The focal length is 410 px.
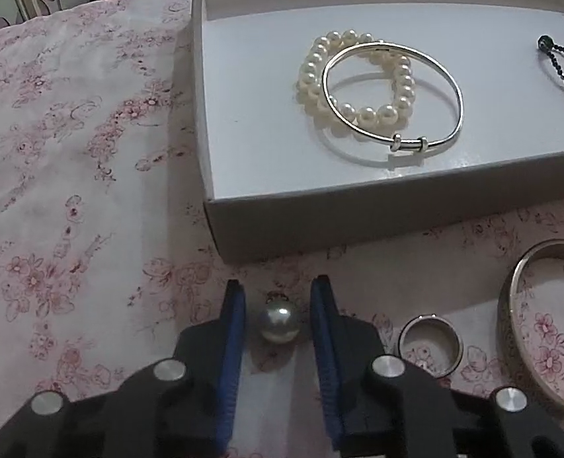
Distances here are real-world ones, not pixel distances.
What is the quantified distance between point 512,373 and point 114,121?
202 mm

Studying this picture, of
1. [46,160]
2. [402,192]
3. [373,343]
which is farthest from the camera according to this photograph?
[46,160]

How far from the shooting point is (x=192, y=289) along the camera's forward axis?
0.134 meters

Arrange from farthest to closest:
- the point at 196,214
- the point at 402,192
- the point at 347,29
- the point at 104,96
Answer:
the point at 347,29, the point at 104,96, the point at 196,214, the point at 402,192

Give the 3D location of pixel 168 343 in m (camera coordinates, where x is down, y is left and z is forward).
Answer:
(0.037, 0.036, 0.123)

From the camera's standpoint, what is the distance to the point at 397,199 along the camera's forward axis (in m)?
0.120

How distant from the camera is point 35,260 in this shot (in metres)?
0.141

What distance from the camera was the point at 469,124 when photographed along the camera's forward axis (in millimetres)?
174

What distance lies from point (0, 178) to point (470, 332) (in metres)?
0.216

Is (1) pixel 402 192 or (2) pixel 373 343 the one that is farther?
(1) pixel 402 192

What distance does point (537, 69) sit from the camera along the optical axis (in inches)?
8.00

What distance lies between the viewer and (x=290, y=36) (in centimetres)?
22.1

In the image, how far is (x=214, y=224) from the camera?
0.385 ft

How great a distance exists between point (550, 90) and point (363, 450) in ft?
0.739

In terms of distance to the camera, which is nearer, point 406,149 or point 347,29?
point 406,149

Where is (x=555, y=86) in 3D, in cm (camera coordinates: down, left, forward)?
(-8.2, -16.6, 19.3)

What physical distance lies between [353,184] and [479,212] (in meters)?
0.061

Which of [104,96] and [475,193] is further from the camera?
[104,96]

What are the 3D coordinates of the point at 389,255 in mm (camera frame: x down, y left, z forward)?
(10, -37, 138)

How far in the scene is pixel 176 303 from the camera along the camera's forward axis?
13.1cm

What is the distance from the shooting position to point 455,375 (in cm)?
11.4

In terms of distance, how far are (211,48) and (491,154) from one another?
16.2cm

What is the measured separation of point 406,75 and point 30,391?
21.1 cm
